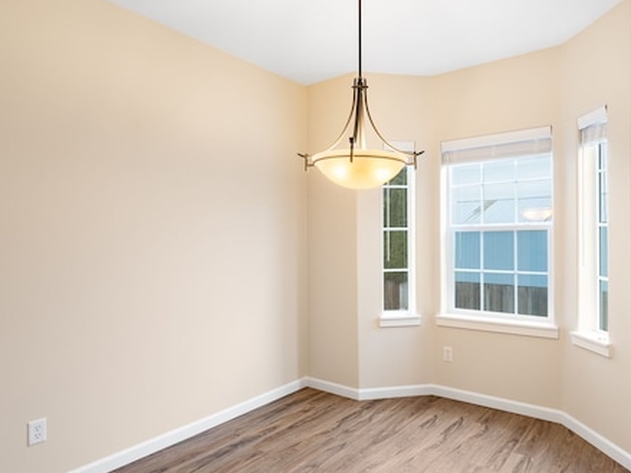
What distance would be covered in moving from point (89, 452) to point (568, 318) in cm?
325

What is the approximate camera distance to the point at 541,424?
9.99 feet

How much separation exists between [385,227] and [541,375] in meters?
1.74

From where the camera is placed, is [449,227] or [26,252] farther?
[449,227]

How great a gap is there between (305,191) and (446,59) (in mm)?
1698

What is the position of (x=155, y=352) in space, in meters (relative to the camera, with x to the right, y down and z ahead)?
(-1.04, 0.77, 3.03)

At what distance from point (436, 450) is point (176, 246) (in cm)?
225

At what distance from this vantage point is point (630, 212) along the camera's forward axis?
237 centimetres

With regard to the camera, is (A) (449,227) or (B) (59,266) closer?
(B) (59,266)

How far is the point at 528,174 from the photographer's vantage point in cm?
330

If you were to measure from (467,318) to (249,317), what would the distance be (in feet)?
5.99

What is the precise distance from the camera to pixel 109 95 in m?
2.84

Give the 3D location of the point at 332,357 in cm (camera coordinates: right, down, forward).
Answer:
(17, 110, 395)

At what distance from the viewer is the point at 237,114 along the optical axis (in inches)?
141

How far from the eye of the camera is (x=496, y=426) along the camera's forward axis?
306 cm

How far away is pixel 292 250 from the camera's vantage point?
403 cm

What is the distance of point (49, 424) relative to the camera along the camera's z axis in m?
2.56

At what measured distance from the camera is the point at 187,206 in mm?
3232

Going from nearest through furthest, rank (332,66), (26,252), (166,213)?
(26,252), (166,213), (332,66)

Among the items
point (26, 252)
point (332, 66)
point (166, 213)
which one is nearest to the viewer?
point (26, 252)

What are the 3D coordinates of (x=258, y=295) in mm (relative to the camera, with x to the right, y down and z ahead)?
(-462, 494, 3714)

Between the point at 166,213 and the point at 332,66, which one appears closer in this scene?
the point at 166,213

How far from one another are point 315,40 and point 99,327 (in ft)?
7.93
